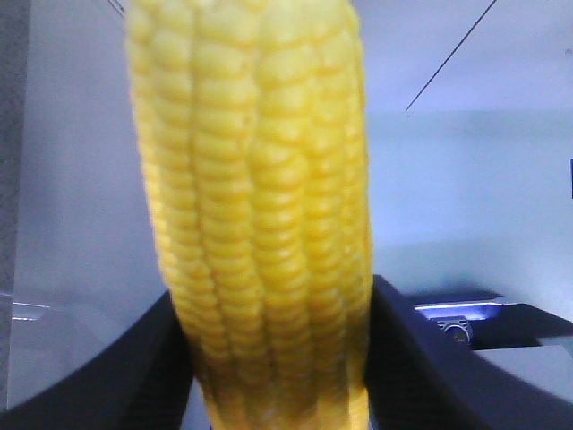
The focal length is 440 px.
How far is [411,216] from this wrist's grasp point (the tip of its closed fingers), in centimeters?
107.1

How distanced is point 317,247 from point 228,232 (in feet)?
0.06

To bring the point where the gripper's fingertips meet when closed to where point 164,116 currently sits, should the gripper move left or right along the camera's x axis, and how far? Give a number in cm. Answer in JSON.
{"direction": "left", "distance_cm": 1.9}

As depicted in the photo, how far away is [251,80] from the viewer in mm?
71

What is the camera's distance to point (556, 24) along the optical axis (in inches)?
23.84

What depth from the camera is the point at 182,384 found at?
0.07 meters

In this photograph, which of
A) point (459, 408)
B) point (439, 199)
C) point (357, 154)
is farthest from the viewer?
point (439, 199)

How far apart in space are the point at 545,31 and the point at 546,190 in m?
0.66

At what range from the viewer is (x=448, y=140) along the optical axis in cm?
115.9

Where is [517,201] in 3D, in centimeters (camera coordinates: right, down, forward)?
(62.5, 0.9, 115.4)

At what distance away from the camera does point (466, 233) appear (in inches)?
44.78

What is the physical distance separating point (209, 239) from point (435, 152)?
3.796 ft

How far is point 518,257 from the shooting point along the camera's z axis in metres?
1.14

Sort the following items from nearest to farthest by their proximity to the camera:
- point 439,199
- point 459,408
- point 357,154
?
point 459,408
point 357,154
point 439,199

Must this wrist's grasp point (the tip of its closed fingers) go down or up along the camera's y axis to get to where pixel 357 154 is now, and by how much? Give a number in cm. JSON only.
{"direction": "up", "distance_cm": 3.9}

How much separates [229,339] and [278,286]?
16 mm

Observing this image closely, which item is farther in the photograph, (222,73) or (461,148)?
(461,148)

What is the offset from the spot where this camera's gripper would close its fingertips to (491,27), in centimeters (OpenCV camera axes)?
(29.9, -26.7, 50.0)

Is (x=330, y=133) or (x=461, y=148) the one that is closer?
(x=330, y=133)

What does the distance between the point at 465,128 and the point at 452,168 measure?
0.391 feet

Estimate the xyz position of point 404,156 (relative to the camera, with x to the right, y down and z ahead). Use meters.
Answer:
(0.316, -0.101, 1.094)

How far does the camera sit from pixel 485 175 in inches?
45.56

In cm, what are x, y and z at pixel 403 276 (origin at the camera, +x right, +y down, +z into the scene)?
(31.9, 19.8, 111.5)

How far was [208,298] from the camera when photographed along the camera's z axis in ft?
0.28

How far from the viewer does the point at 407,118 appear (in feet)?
3.53

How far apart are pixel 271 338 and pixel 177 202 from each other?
34 millimetres

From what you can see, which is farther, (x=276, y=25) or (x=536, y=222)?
(x=536, y=222)
